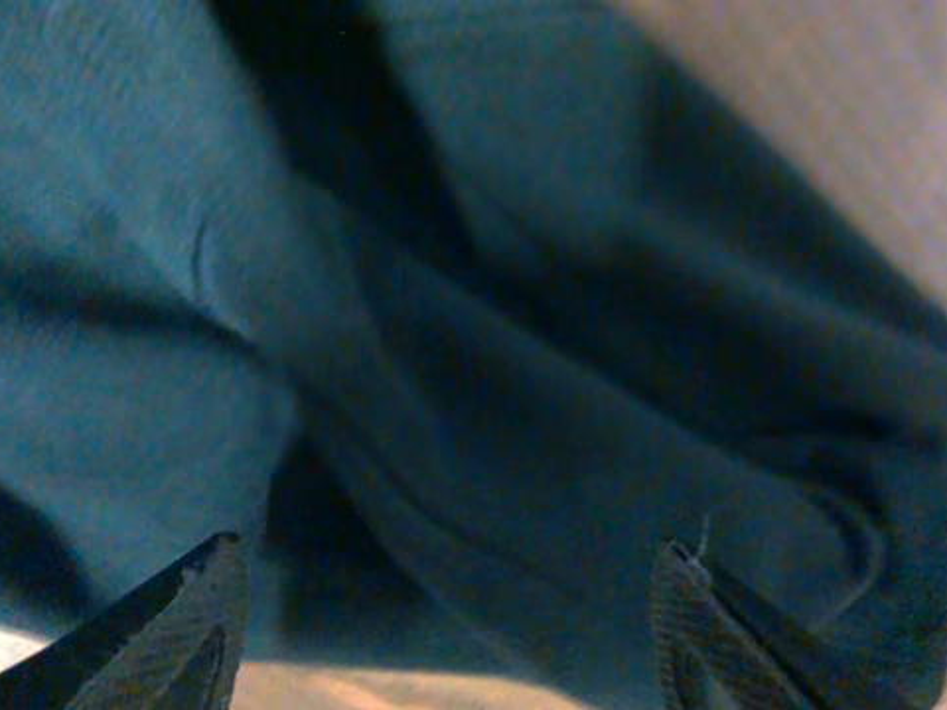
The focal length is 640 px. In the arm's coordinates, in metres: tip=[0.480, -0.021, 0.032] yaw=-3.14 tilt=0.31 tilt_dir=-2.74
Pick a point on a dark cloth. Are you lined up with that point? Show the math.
Dark cloth: at (476, 355)
Going straight down, the gripper lands at: (393, 461)
Offset right in the image ≈ 0.017 m
Offset up in the image ≈ 0.021 m
Image right, in the arm's axes = (cos(yaw), sin(yaw)) = (cos(-3.14), sin(-3.14)) = (-1.000, -0.002)
Image up, in the arm's axes = (-sin(yaw), cos(yaw)) = (0.002, -1.000)
Move = offset right · image right + offset up · image up = 0.017 · (-1.000, -0.002) + 0.021 · (0.002, -1.000) = (-0.017, -0.021) m
New position = tip + move = (0.480, -0.021) + (-0.017, -0.021) = (0.463, -0.042) m
Length of the move = √((-0.017)² + (-0.021)²) = 0.027 m
Lined up (within 0.02 m)? 0.027 ≥ 0.02, so no
